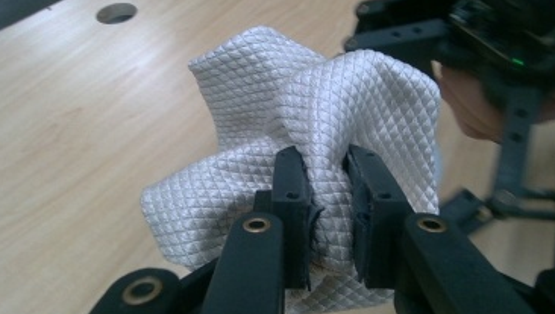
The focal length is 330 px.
estimated 3D distance, the spot at (381, 25) to the spot at (322, 169) ... 13cm
depth reading for the white quilted cloth at pixel (304, 125) ... 8cm
the spot at (114, 275) observed depth ... 23cm
d(the white quilted cloth at pixel (304, 125), the spot at (103, 11)) ... 45cm
the spot at (464, 11) distance from viewpoint ... 14cm
range to the spot at (34, 296) ... 22cm
the spot at (103, 11) depth value ... 43cm
depth of the spot at (381, 25) ... 17cm
